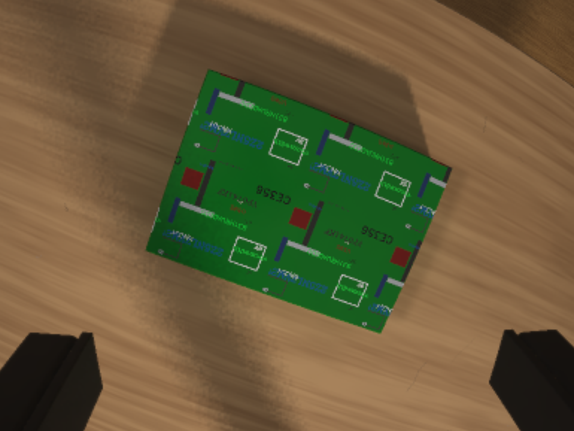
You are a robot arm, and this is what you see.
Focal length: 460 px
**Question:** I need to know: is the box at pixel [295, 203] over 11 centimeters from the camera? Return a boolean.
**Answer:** True

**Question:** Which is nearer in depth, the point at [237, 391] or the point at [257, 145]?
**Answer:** The point at [257, 145].

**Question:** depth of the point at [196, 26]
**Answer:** About 26.1 centimeters.

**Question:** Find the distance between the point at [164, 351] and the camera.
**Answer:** About 29.4 centimeters.

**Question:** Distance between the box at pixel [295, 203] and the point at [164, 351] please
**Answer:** About 13.8 centimeters.

